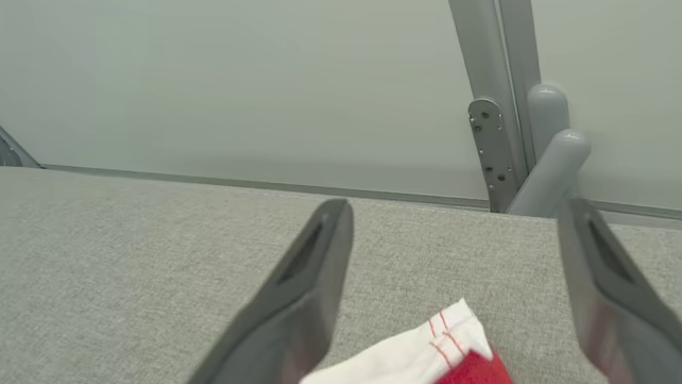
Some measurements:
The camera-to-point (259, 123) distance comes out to 0.701 meters.
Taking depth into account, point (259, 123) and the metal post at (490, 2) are 0.356 meters apart.
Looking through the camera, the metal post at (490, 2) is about 0.443 meters away.
